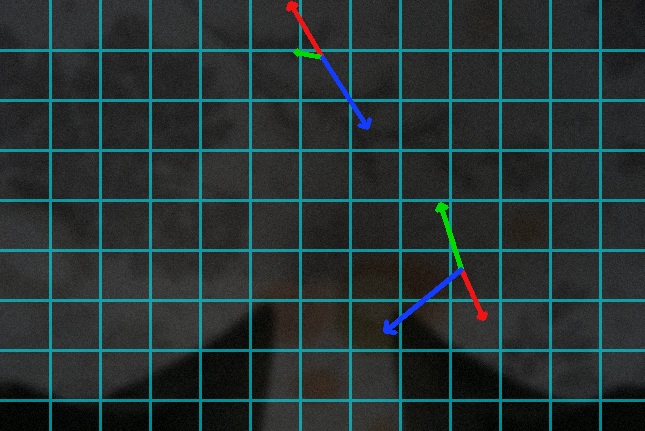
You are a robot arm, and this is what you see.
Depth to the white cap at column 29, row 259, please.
167 millimeters
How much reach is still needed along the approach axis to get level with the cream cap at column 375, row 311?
6 millimeters
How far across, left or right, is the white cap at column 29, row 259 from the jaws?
119 millimeters to the left
